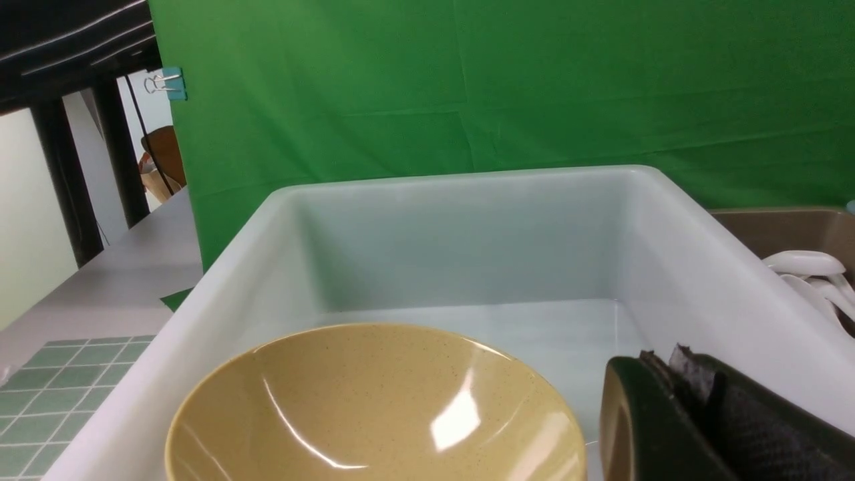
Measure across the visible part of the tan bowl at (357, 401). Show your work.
Physical size: about 22.1 cm
Edge pixels: (184, 402), (564, 402)
Size in the image = 564 - 184 = 380 px
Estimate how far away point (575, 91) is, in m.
0.627
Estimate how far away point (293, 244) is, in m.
0.620
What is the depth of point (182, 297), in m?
0.754
